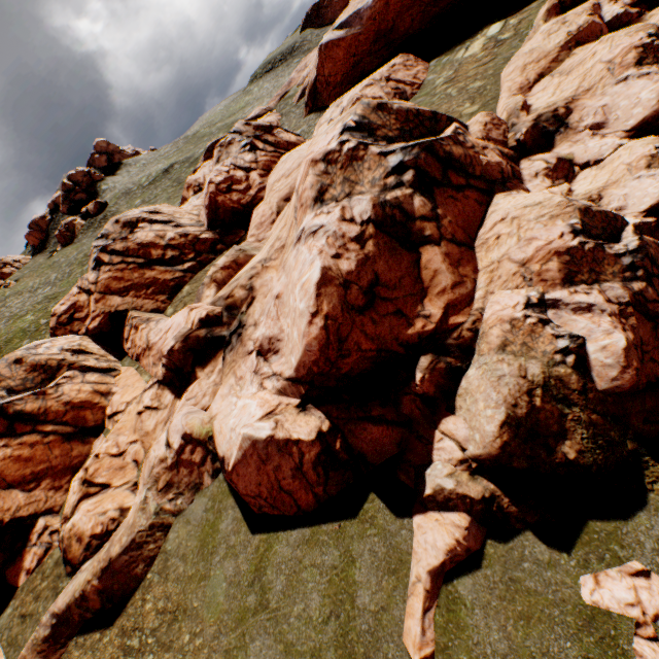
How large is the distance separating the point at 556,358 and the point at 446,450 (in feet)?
13.1

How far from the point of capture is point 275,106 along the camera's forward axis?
173ft

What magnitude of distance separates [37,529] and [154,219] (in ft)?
84.2

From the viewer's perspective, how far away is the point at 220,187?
30.5 m

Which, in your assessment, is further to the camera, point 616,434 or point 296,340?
point 296,340

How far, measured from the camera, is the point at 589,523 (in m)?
8.02

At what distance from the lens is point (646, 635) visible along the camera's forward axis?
667cm

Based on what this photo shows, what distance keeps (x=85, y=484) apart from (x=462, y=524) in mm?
18497

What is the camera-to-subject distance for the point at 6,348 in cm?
3922

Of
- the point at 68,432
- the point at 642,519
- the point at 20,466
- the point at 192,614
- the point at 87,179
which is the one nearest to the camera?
the point at 642,519

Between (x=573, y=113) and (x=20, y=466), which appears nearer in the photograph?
(x=573, y=113)

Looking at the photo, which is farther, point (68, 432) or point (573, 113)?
point (68, 432)

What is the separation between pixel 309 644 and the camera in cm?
933

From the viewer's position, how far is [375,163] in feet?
44.5

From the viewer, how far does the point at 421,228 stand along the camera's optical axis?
39.9ft

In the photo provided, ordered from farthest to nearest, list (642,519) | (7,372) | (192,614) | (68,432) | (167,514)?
1. (7,372)
2. (68,432)
3. (167,514)
4. (192,614)
5. (642,519)

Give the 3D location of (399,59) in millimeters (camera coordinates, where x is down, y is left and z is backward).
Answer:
(-26327, -6770, -32094)

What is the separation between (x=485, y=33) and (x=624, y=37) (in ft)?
65.2

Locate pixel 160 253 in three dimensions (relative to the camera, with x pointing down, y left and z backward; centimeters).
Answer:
(-685, 1533, -2981)

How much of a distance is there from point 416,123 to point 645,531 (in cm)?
1695

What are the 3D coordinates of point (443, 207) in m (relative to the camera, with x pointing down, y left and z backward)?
(-4.64, -4.33, -12.53)

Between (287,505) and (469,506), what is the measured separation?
20.3ft

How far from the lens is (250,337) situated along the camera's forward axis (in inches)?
665
